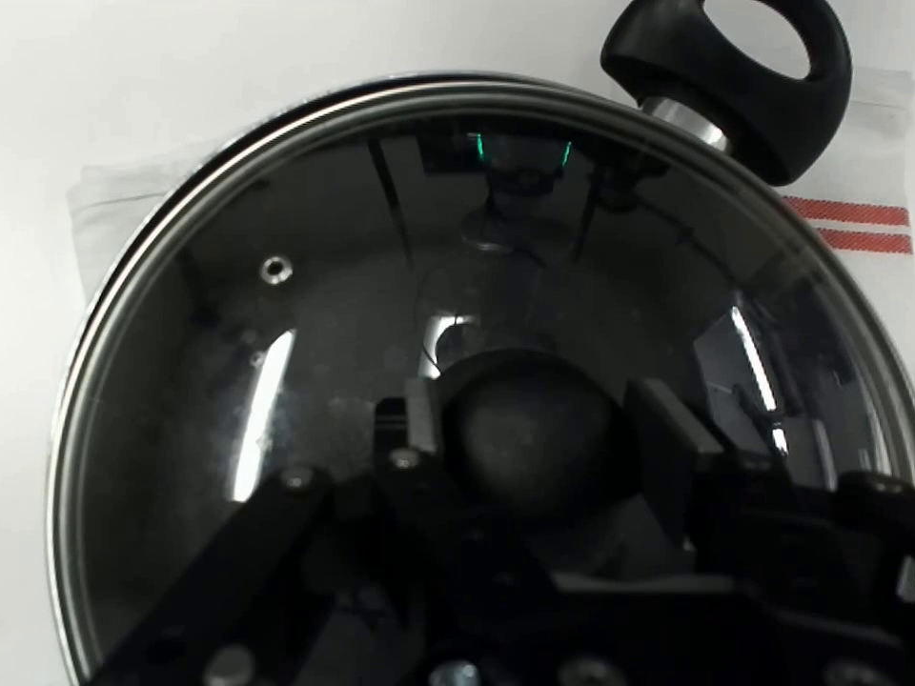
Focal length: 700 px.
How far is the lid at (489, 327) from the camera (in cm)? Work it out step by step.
Real size: about 23.4 cm
Endpoints: (60, 409), (836, 262)
Apparent size = sqrt((836 - 60)^2 + (409 - 262)^2) = 790 px
Depth = focal length * real size / apparent size = 700 * 23.4 / 790 = 20.7 cm
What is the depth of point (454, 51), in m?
0.348
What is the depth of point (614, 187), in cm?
23.0
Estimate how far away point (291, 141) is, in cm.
21.2
